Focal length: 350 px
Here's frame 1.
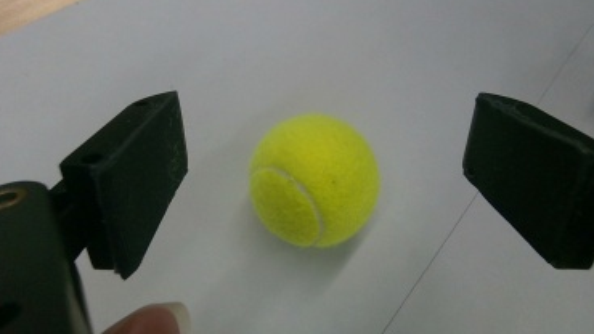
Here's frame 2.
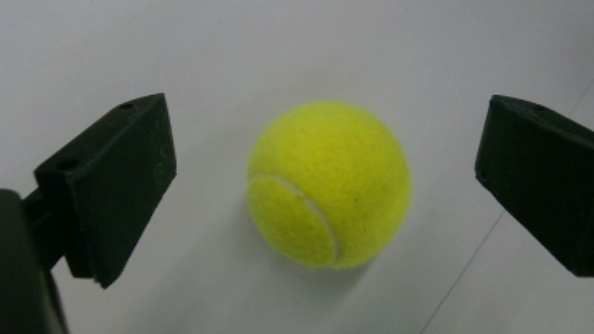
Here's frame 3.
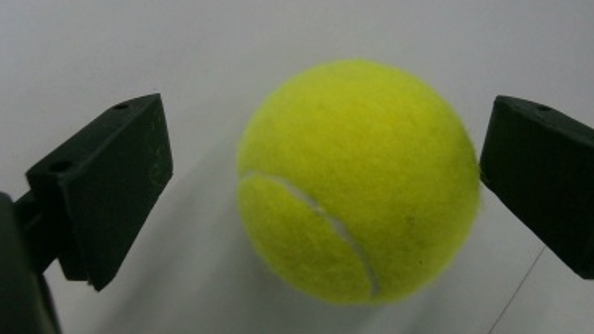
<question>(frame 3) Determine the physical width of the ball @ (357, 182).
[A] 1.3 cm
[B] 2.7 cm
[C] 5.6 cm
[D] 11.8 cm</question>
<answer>[C]</answer>
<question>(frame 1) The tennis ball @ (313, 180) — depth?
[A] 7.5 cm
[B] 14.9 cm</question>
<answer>[B]</answer>
